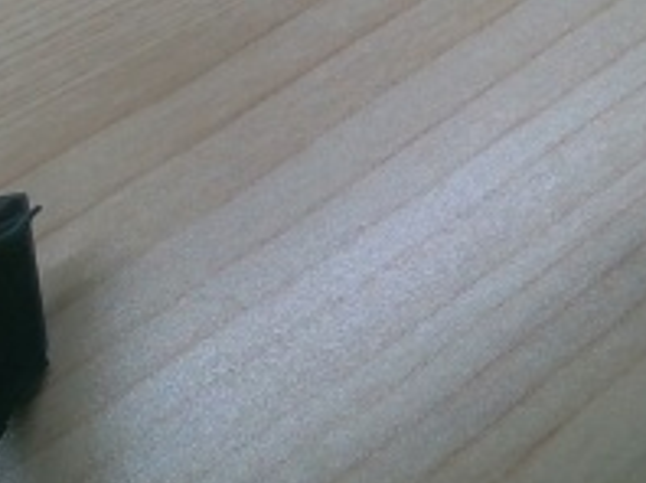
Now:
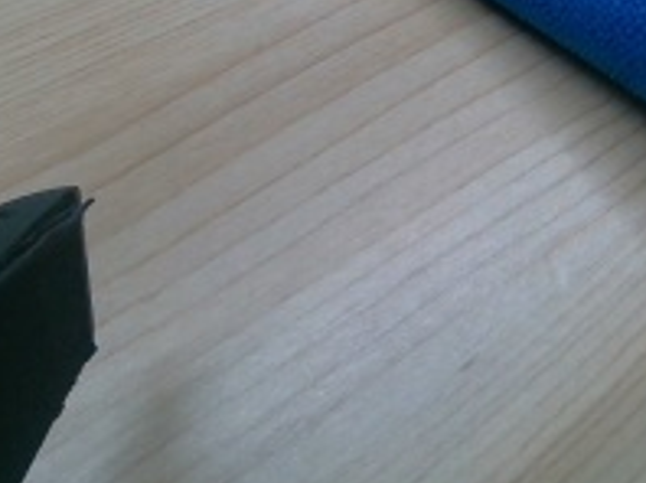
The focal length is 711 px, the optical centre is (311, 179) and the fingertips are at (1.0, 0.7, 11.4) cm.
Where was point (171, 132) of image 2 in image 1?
[286, 63]
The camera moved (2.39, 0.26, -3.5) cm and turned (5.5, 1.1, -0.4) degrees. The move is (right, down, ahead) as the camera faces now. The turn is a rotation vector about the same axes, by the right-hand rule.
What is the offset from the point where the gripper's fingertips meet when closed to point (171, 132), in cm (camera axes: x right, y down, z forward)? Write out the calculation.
Same point in image 1: (286, 63)
Lens distortion: small
Corrected for the turn = (286, 63) rotated by (-5.5, -1.1, 0.4) degrees = (273, 132)
Shift in x = 273 − 171 = 102 px
Pixels from centre = 273 − 311 = -38 px
Depth = (focal length × move right − pixels from centre × move ahead) / shift = (711 × 2.39 − (-38) × (-3.5)) / 102 = (1699.29 − 133) / 102 = 1566.29 / 102 = 15.4 cm
Right of the camera = (x − centre x) × depth / focal length = (171 − 311) × 15.4 / 711 = -3.0 cm
Down from the camera = (y − centre y) × depth / focal length = (132 − 179) × 15.4 / 711 = -1.0 cm
Offset = (right, down, depth) − fingertips = (-3.0, -1.0, 15.4) − (1.0, 0.7, 11.4) = (-4.0, -1.7, 4.0) cm
Between the fingers? no
